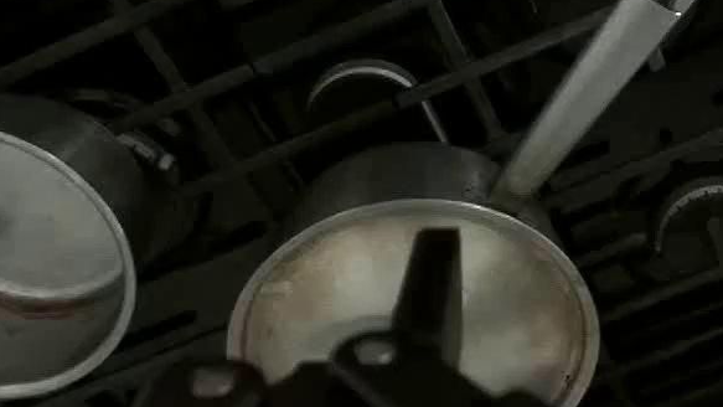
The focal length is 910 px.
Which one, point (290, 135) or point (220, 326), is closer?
point (290, 135)

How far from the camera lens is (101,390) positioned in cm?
64.9

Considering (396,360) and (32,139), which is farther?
(32,139)

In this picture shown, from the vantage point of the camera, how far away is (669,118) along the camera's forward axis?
21.43 inches

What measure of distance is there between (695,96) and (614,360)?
198 millimetres

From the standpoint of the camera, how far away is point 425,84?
513mm

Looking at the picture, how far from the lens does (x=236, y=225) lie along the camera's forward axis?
58.4 centimetres

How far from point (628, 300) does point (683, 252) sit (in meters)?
0.057

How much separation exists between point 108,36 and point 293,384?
432 mm

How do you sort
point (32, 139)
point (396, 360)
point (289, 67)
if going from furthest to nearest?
point (289, 67) → point (32, 139) → point (396, 360)

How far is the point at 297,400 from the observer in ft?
0.389

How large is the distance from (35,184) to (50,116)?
6.7 centimetres

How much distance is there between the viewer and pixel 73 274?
56.5 cm

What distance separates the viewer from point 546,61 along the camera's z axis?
1.703 ft

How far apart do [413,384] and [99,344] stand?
43.7cm

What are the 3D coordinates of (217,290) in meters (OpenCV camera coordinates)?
(-0.088, 0.055, 0.612)

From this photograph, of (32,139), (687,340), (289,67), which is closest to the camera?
(32,139)

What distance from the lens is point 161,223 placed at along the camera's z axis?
58.2cm

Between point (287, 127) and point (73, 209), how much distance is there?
12.4 cm

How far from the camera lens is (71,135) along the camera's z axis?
481 mm

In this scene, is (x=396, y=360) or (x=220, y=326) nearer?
(x=396, y=360)

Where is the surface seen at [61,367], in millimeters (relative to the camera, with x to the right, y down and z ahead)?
(-153, 85, 522)

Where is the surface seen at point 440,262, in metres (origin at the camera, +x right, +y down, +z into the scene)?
(0.013, 0.009, 0.143)
